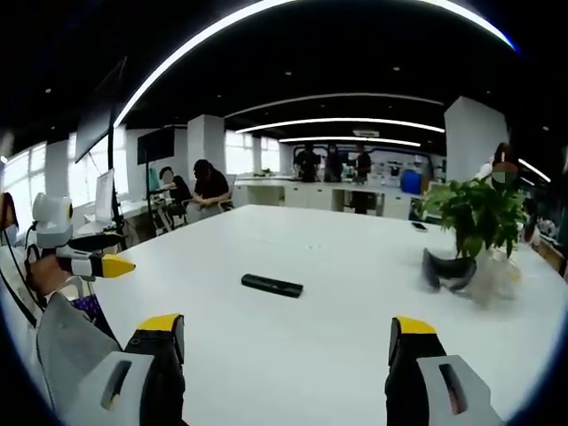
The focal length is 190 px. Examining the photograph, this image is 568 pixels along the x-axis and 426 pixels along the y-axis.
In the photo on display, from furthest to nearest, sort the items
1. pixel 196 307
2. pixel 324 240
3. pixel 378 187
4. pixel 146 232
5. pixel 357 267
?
pixel 378 187 → pixel 146 232 → pixel 324 240 → pixel 357 267 → pixel 196 307

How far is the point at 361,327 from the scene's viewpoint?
285 millimetres

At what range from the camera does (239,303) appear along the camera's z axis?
35.8cm

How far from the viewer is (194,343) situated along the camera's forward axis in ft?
0.80

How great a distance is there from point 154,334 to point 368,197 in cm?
306.2

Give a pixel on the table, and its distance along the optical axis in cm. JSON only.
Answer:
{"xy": [355, 266], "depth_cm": 49.1}

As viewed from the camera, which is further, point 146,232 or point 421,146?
point 421,146

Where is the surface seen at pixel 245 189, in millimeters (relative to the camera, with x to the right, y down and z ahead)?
(-671, -637, 3022)

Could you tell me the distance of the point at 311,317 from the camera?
1.056 feet

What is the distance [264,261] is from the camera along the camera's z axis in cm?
54.0

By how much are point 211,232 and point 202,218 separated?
1322 mm

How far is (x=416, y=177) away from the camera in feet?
7.20

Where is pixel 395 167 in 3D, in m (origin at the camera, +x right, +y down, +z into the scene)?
(2.631, -1.455, 3.784)

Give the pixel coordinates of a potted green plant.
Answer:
[475, 222]

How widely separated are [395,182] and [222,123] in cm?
350.5

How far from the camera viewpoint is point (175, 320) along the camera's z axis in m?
0.08

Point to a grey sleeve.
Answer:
(67, 346)

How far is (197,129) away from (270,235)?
3412mm

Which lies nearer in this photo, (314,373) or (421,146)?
(314,373)

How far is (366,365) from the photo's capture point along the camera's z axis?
20.6 cm
